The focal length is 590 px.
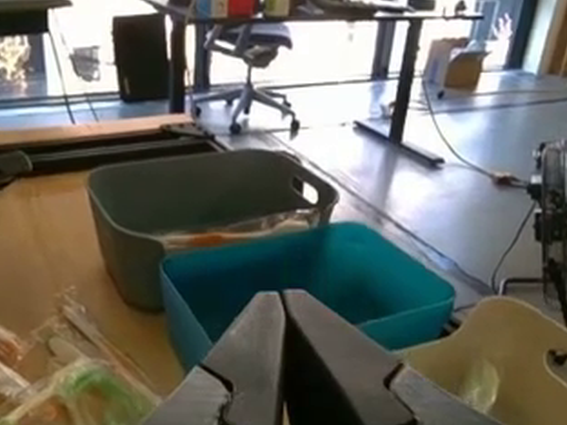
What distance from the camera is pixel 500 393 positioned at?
0.395 m

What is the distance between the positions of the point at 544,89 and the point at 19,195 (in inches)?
193.13

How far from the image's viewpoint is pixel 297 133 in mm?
3478

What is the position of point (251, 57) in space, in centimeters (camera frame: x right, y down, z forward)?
(-18.5, -87.7, 332.5)

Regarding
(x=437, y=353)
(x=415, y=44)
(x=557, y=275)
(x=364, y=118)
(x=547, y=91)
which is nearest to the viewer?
(x=437, y=353)

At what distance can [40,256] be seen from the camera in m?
0.526

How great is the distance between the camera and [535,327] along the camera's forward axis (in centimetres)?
37.7

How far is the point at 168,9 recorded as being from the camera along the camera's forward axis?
2408 mm

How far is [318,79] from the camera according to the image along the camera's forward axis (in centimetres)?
420.4

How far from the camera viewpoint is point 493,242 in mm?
2451

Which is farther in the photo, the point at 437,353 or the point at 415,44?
the point at 415,44

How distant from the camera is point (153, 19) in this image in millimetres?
3300

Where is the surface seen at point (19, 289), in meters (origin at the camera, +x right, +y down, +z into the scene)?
(-0.223, 0.065, 0.479)

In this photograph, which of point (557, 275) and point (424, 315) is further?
point (557, 275)

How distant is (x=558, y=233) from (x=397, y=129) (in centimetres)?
166.8

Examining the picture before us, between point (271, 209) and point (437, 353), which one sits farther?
point (271, 209)

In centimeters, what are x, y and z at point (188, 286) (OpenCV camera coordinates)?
(-7.2, 5.5, 43.9)

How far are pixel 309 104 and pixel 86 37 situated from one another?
1.456 m

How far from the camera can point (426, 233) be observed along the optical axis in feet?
8.166

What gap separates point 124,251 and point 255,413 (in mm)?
402

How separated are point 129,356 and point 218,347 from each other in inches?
14.30

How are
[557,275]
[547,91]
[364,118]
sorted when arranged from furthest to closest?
[547,91] > [364,118] > [557,275]

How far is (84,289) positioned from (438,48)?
438.3cm
